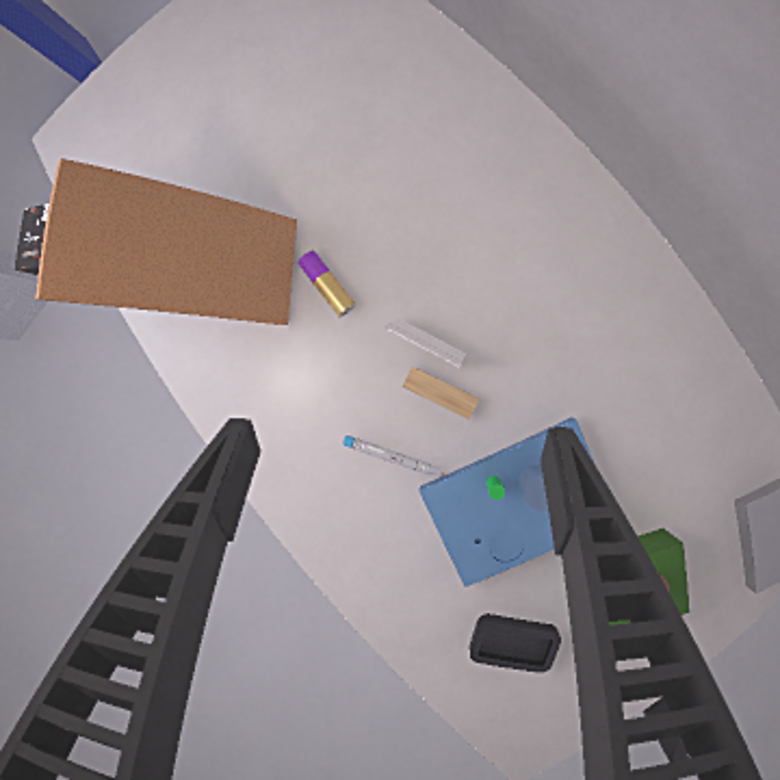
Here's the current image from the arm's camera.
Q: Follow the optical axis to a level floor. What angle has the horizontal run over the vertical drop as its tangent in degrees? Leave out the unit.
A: 8
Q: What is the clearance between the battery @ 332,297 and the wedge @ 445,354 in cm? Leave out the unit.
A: 4.3
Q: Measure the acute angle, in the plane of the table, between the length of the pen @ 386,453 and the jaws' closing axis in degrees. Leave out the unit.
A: 17
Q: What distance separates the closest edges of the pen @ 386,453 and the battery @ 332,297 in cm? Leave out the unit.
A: 11.4
